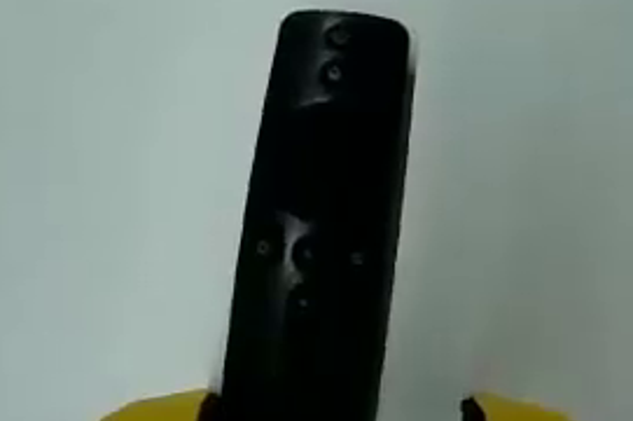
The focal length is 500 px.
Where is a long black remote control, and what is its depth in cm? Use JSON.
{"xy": [307, 335], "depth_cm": 10.9}
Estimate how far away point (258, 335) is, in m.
0.111
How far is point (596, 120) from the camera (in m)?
0.148
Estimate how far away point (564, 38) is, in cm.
15.5
